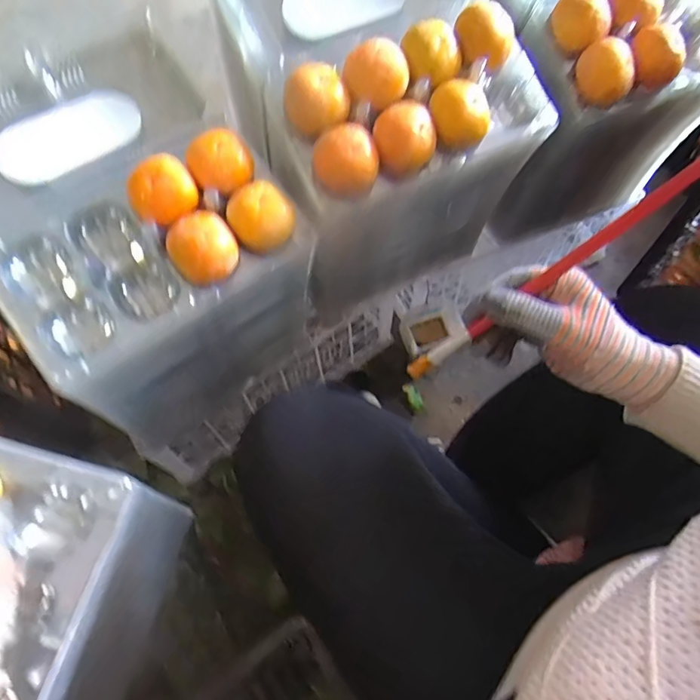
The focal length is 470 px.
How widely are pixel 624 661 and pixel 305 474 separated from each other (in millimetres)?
288

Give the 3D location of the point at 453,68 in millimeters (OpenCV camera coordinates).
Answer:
(103, -280, 470)

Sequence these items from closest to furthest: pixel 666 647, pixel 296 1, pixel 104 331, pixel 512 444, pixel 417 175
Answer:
pixel 666 647
pixel 104 331
pixel 417 175
pixel 296 1
pixel 512 444

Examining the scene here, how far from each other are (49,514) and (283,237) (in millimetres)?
290

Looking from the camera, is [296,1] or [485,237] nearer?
[296,1]

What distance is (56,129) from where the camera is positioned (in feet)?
1.490

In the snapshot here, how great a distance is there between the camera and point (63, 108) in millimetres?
466

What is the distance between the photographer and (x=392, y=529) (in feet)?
1.475

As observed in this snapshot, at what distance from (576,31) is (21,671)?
761 millimetres

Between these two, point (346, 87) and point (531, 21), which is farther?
point (531, 21)

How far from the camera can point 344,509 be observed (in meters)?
0.452

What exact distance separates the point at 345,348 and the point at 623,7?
574mm

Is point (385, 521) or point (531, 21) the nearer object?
point (385, 521)

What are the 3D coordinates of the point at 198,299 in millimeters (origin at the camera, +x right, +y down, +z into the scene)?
(-135, -45, 421)

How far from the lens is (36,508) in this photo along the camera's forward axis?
351 mm

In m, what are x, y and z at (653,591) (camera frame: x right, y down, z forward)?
(0.155, 0.123, 0.242)

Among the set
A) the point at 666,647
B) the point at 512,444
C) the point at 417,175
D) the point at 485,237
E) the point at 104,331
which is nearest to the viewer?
the point at 666,647

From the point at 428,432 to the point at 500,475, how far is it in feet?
0.653

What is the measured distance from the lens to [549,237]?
86.4 centimetres

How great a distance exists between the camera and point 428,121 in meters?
0.433

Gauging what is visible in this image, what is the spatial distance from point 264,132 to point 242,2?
0.120 meters

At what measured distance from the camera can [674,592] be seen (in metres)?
0.234

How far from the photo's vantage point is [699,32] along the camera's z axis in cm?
52.9
